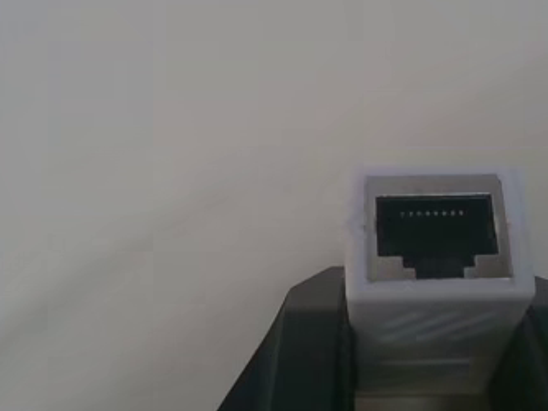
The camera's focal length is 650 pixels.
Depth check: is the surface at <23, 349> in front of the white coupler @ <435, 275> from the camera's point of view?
no
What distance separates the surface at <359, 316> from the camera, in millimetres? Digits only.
75
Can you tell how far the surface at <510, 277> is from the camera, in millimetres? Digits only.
71
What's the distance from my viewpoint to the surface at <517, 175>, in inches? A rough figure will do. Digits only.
3
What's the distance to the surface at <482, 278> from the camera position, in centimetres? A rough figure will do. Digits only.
7
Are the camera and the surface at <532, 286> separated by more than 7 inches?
no
